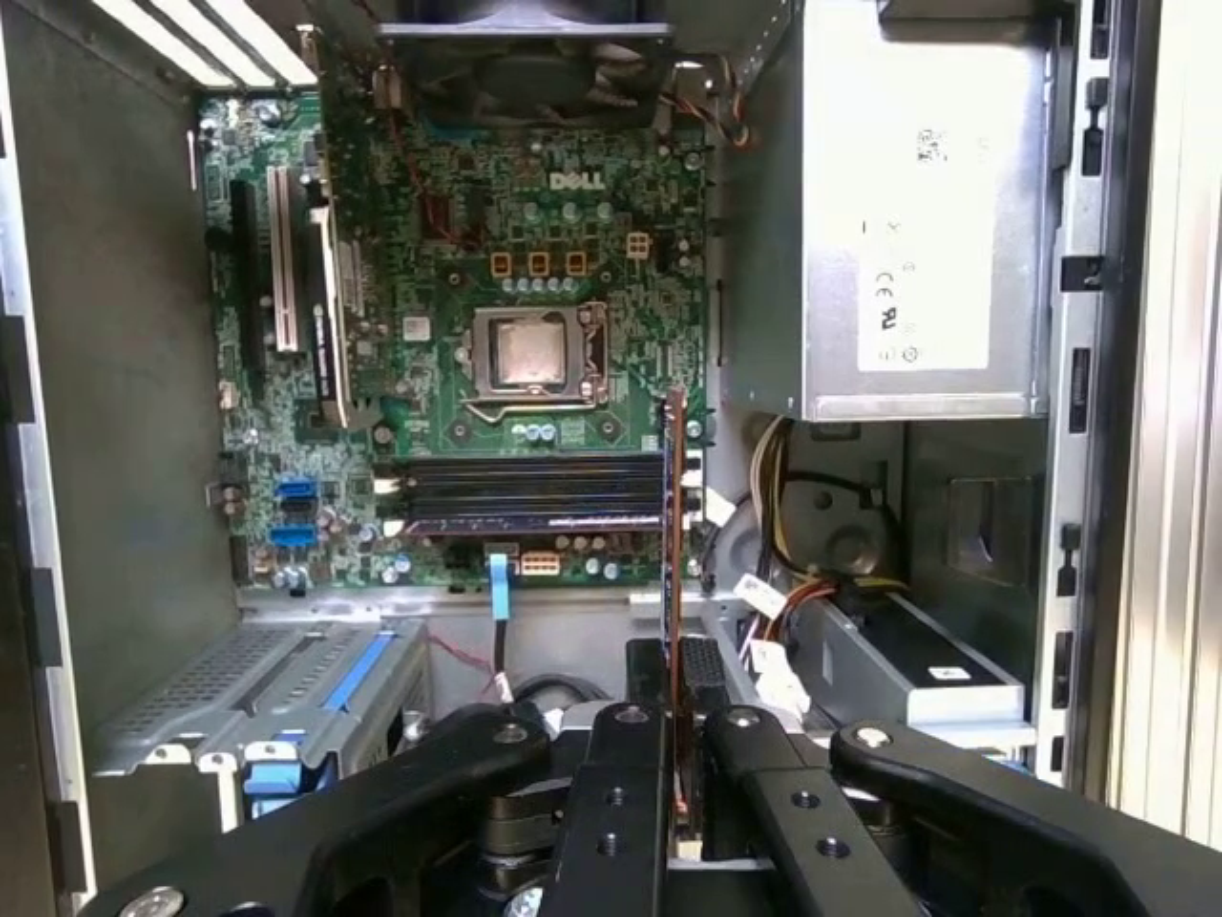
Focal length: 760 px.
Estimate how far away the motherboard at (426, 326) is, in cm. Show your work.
Physical size ≈ 24.3 cm
Edge pixels: (217, 329), (705, 323)
Apparent size = √((705 − 217)² + (329 − 323)²) = 488 px
Distance = focal length × physical size ÷ apparent size = 760 × 24.3 ÷ 488 = 37.8 cm
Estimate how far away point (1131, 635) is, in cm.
23.7
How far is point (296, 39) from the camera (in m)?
0.305
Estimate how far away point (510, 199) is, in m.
0.370
